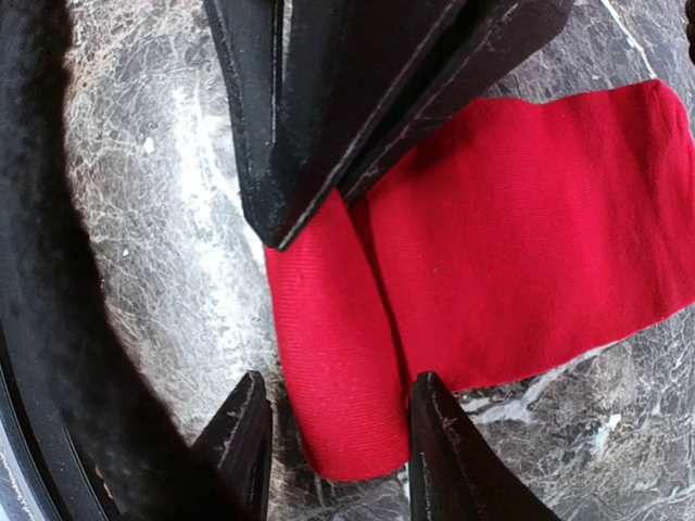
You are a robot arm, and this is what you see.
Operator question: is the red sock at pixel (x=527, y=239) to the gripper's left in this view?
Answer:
No.
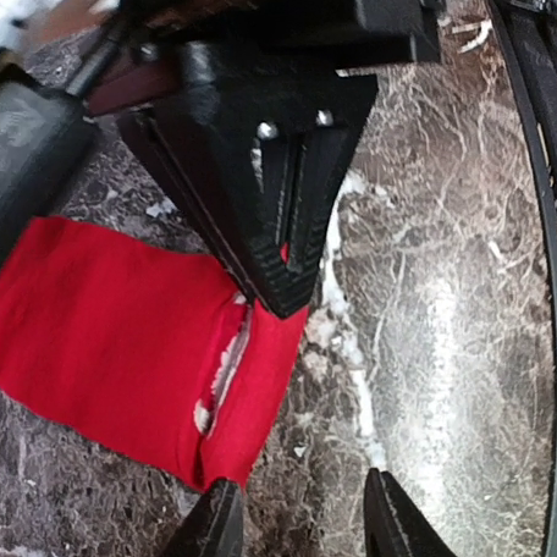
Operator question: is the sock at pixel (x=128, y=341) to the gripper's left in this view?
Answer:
Yes.
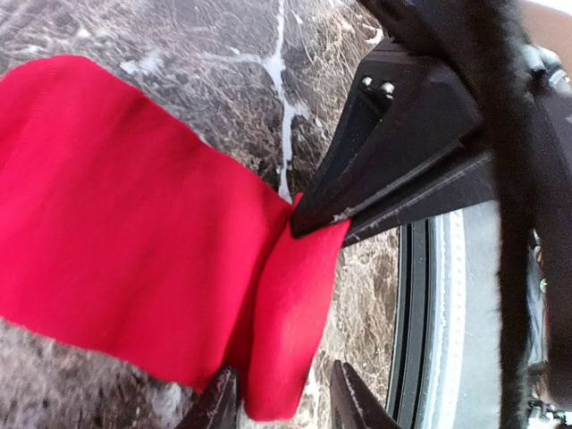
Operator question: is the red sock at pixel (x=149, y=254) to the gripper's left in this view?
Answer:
Yes.
